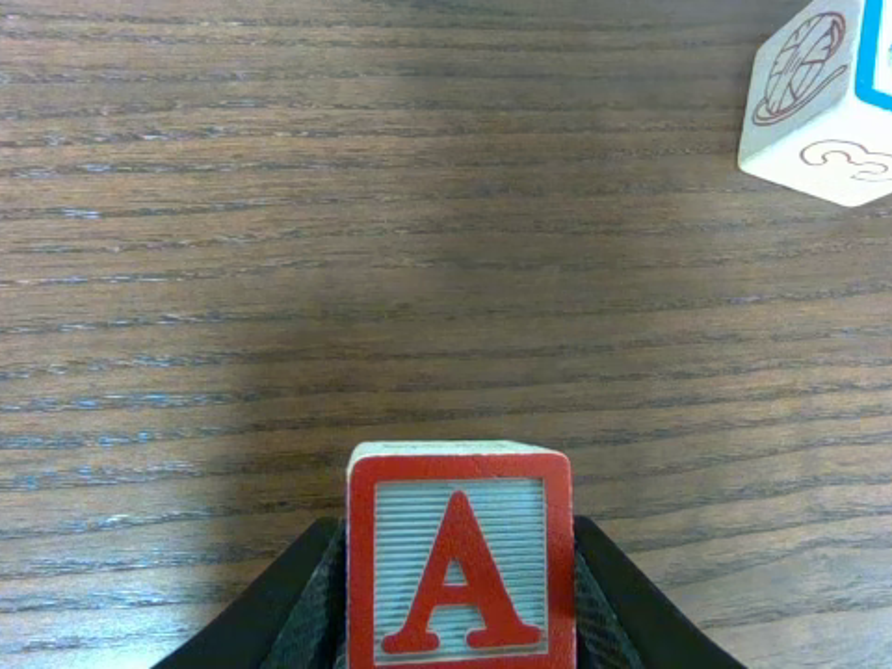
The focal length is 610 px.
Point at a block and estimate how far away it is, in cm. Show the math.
Position in the image: (463, 604)
Edge pixels: (348, 555), (573, 555)
Apparent span = 573 - 348 = 225 px
Physical span: about 2.9 cm
Distance from the camera = focal length * physical span / apparent span = 610 * 2.9 / 225 = 7.9 cm
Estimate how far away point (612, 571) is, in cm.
7.4
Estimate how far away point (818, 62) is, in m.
0.107
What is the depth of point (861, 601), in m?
0.119
